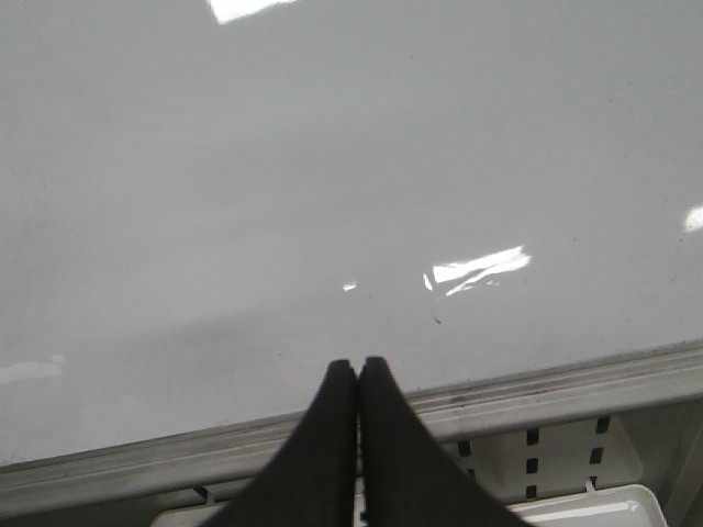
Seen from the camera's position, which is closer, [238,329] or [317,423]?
[317,423]

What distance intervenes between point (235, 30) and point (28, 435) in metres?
0.190

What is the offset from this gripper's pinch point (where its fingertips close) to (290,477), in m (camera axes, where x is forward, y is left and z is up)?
(-0.046, 0.009, 0.002)

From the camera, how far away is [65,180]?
0.225 meters

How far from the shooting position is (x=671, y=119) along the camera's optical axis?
20.0cm

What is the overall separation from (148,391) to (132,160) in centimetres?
9.6

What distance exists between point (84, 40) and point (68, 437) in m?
0.165

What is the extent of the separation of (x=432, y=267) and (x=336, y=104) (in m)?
0.075

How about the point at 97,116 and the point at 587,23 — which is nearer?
the point at 587,23

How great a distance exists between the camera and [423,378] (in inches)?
8.36

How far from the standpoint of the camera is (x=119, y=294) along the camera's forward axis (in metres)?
0.225

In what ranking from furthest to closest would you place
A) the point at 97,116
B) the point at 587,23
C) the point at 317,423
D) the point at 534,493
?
the point at 534,493 > the point at 97,116 > the point at 587,23 > the point at 317,423

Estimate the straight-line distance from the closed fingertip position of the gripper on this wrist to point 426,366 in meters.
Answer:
0.100

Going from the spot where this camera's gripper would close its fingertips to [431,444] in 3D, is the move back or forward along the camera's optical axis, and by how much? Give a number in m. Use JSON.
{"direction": "back", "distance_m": 0.038}

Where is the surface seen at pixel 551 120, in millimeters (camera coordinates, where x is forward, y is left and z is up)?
(205, -74, 50)

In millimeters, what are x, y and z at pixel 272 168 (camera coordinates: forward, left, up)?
(217, 33, 34)

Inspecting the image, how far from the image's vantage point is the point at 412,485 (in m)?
0.068

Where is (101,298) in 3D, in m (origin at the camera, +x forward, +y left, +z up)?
(0.226, 0.106, -0.019)

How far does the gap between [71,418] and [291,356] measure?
0.098 metres

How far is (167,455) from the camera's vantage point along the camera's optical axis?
21.4 cm

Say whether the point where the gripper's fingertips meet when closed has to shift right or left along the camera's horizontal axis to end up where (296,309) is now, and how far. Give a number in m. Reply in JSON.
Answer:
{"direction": "left", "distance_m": 0.025}

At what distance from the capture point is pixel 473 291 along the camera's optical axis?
0.211m

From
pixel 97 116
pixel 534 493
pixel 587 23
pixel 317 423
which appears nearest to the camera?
pixel 317 423

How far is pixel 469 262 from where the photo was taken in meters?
0.211

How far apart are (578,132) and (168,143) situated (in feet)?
0.527

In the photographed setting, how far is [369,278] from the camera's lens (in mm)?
215

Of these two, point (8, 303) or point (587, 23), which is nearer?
point (587, 23)
